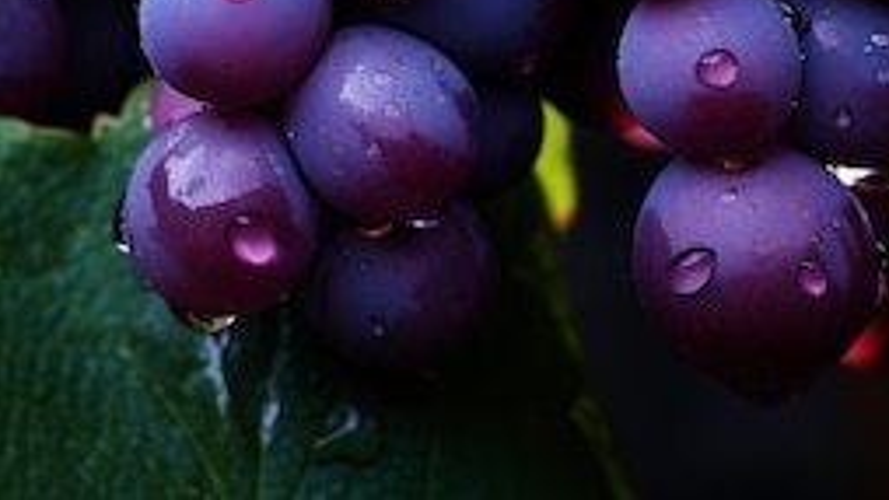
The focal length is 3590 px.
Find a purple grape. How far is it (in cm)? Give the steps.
Position in the image: (754, 267)
Opposite edges: (642, 201), (862, 326)
Apparent span = √((862 − 642)² + (326 − 201)²) = 253 px
Actual span ≈ 1.9 cm
Distance from the camera = focal length × actual span ÷ apparent span = 3590 × 1.9 ÷ 253 = 27.0 cm
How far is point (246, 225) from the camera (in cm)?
26.5
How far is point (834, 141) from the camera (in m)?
0.27
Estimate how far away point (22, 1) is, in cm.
30.6
